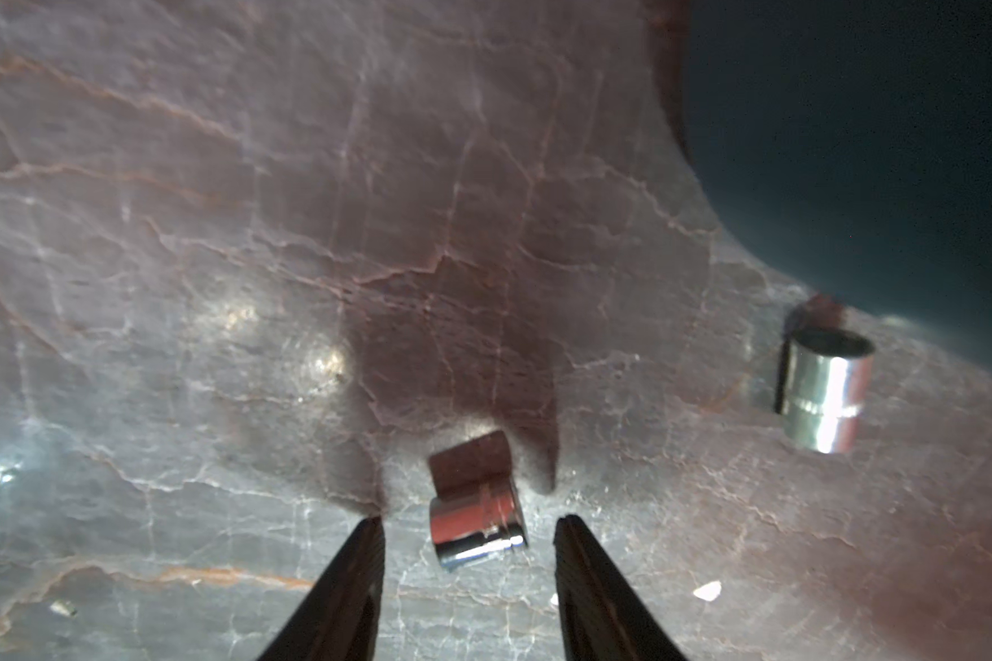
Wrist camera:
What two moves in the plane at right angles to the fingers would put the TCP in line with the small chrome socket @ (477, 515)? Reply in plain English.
2 mm right and 8 mm up, then it's aligned.

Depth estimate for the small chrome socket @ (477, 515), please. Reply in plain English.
Approximately 91 mm.

